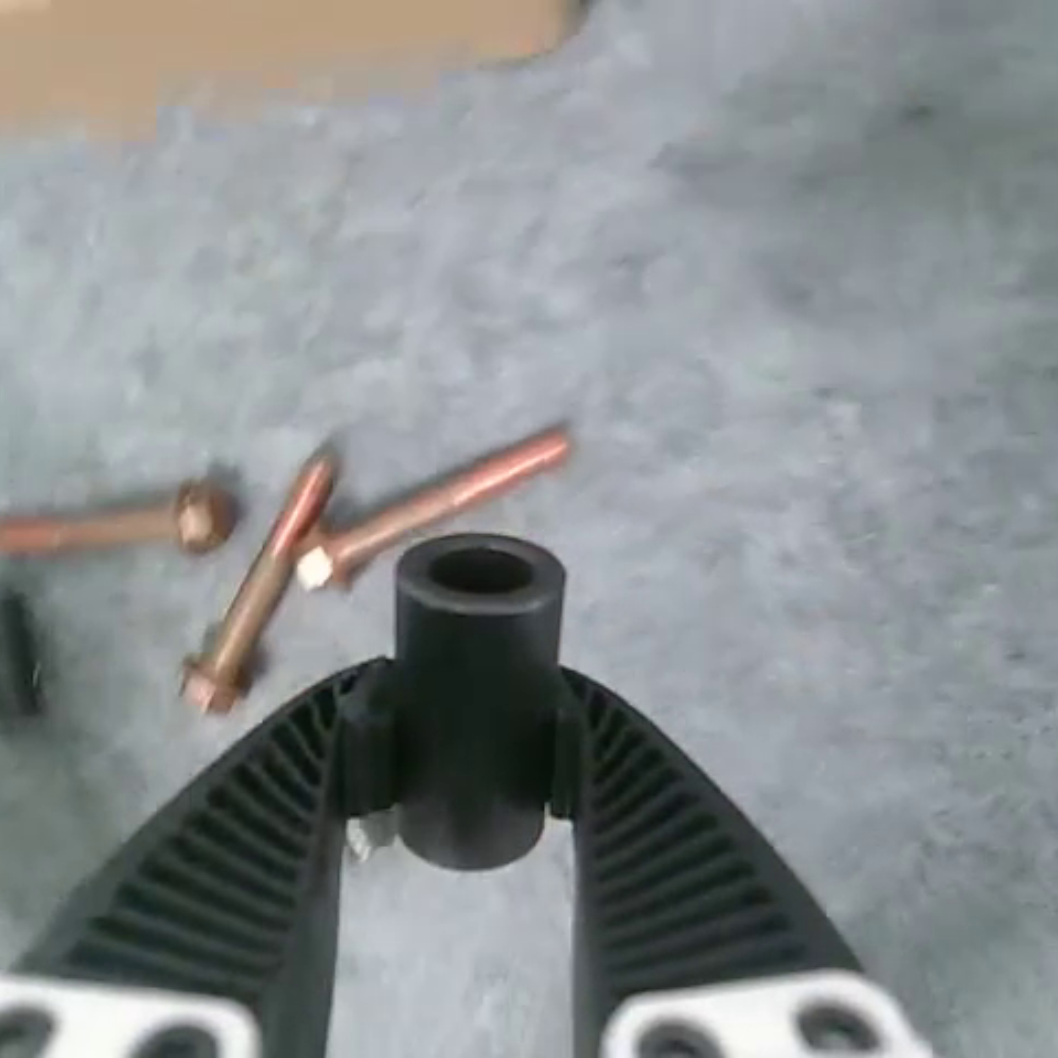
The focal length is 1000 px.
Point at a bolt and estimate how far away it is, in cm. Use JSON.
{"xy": [212, 684], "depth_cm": 26.7}
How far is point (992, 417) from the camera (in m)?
0.244
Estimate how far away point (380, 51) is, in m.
0.238
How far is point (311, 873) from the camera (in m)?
0.092
